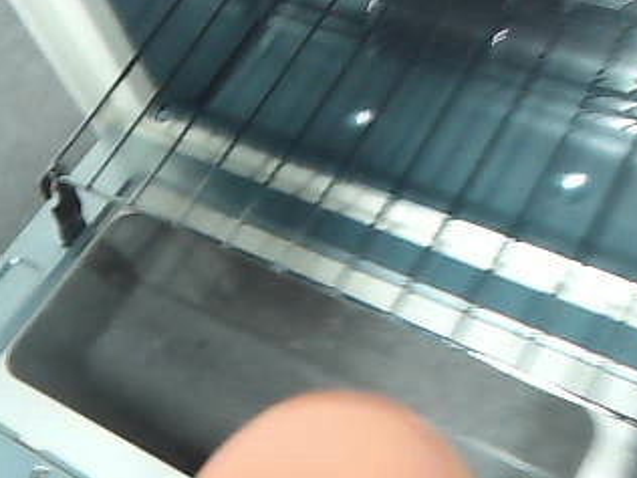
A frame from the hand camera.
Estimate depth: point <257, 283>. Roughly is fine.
about 0.41 m
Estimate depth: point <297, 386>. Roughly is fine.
about 0.38 m
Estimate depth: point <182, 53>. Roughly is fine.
about 0.43 m
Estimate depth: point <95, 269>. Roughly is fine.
about 0.44 m
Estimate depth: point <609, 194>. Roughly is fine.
about 0.38 m
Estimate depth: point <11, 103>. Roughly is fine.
about 0.52 m
